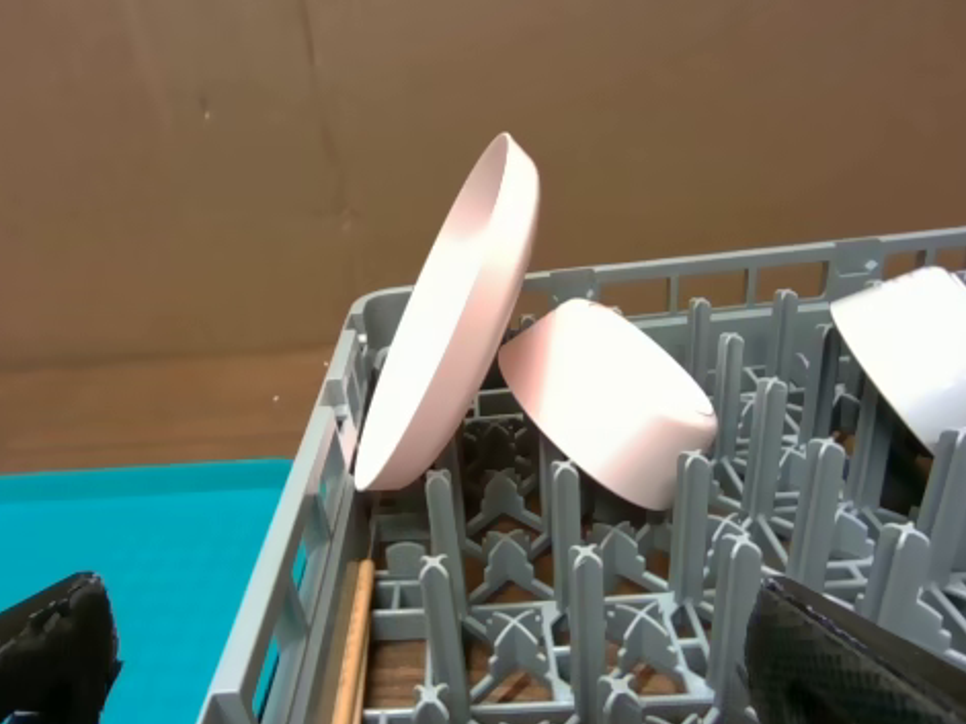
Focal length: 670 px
tip-to-chopstick offset:
1.3 inches left, 6.0 inches down, 5.3 inches forward
forward distance from the fingertips along the gripper's pointing direction to the pink bowl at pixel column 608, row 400:
7.7 inches
gripper lateral delta to the pink bowl:
3.2 inches right
